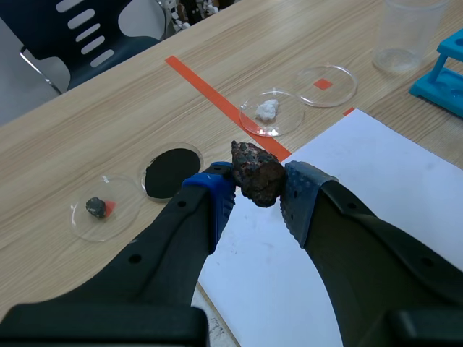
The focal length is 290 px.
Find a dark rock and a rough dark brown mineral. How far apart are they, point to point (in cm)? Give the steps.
Dark rock: pixel (95, 205), depth ≈ 34.0 cm
Rough dark brown mineral: pixel (259, 173), depth ≈ 13.5 cm
Difference in the image plane ≈ 18.1 cm
Depth difference = 34.0 - 13.5 = 20.5 cm
Total distance = √(difference in the image plane² + depth difference²) = √(18.1² + 20.5²) = 27.3 cm
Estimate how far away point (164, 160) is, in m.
0.39
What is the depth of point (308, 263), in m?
0.28
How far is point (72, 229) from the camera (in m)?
0.35
